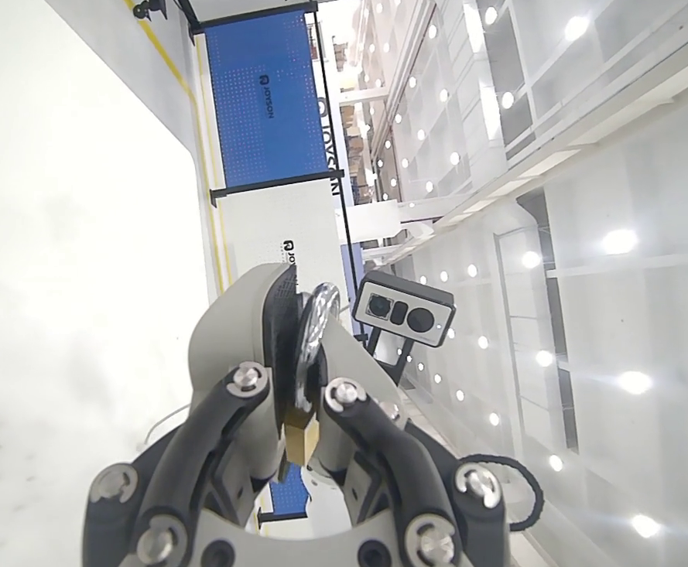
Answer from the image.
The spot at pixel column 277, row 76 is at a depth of 2.96m.
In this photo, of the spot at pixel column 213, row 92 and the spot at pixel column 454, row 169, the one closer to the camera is the spot at pixel column 213, row 92.
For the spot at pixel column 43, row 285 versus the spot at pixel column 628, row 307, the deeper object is the spot at pixel column 628, row 307.
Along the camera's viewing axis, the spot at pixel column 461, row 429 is 8.44m out.
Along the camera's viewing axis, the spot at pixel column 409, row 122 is 8.96m out.
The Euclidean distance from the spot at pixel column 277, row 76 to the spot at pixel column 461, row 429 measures 8.05m.
